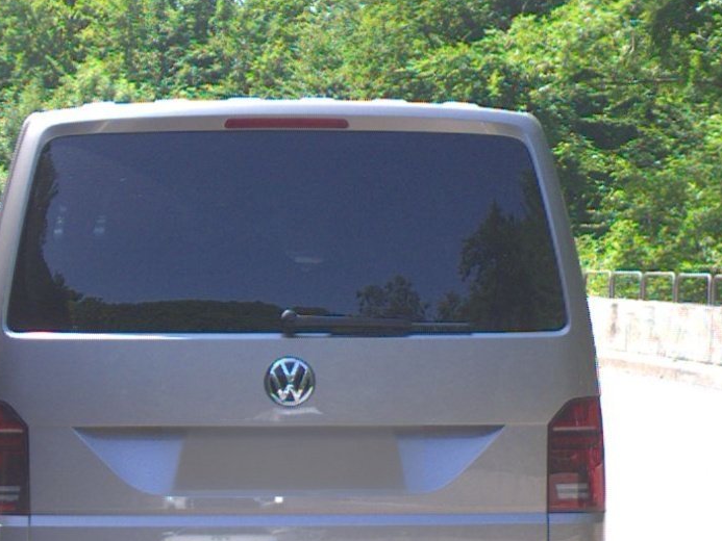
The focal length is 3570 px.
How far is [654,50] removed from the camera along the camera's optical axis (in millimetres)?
67644

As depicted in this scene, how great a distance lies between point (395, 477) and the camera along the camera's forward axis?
937 centimetres

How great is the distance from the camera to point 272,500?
926 cm

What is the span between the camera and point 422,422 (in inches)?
369

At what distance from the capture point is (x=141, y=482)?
9.33 meters

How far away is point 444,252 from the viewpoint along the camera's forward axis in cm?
950

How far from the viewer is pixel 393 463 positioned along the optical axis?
30.8ft

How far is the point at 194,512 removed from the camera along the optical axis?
9349 mm

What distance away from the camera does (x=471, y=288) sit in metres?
9.34

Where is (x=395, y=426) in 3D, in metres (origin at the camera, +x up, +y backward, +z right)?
(-0.41, -9.39, 0.09)
